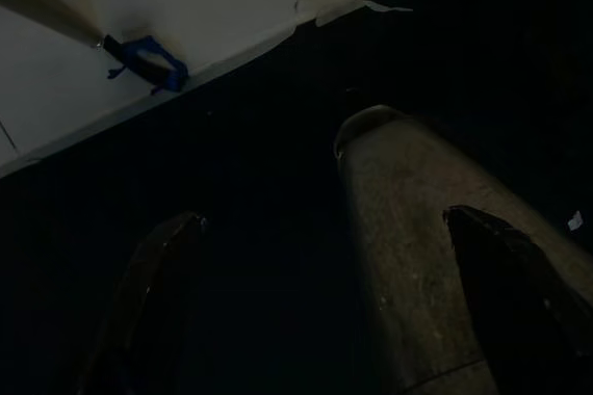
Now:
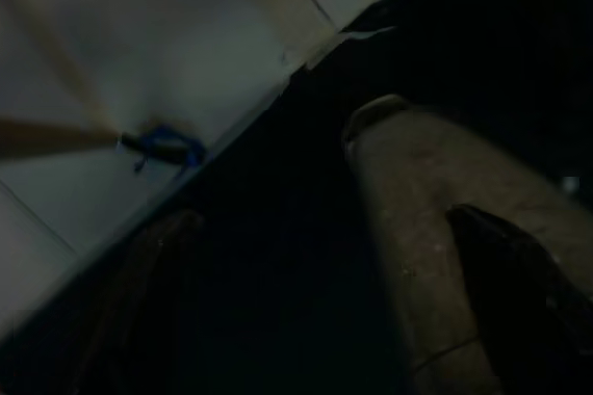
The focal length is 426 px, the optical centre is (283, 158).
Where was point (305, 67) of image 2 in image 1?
[314, 21]
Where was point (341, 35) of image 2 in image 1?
[359, 1]
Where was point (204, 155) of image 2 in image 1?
[185, 82]
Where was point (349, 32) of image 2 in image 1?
[366, 1]
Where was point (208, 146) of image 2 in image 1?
[192, 73]
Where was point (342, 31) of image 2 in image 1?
out of view
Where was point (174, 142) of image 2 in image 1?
[158, 60]
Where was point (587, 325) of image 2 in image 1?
on the gripper
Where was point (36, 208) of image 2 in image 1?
out of view
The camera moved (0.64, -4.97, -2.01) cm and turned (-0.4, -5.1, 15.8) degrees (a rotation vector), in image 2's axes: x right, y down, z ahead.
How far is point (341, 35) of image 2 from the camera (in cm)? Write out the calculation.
Same point in image 1: (359, 1)
Lens distortion: small
With the camera's turn undone = (359, 1) rotated by (0.4, 5.1, -15.8) degrees = (351, -25)
Disparity in y = -25 - 35 = -60 px
Pixels from centre = -25 - 158 = -183 px
Depth = (focal length * move down - pixels from centre * move ahead) / disparity = (426 * (-4.97) - (-183) * (-2.01)) / (-60) = (-2117.22 - 367.83) / (-60) = -2485.05 / (-60) = 41.4 cm
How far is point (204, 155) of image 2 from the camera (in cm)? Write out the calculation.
Same point in image 1: (185, 82)
Lens distortion: small
With the camera's turn undone = (185, 82) rotated by (0.4, 5.1, -15.8) degrees = (207, 104)
Disparity in y = 104 - 155 = -51 px
Pixels from centre = 104 - 158 = -54 px
Depth = (focal length * move down - pixels from centre * move ahead) / disparity = (426 * (-4.97) - (-54) * (-2.01)) / (-51) = (-2117.22 - 108.54) / (-51) = -2225.76 / (-51) = 43.6 cm
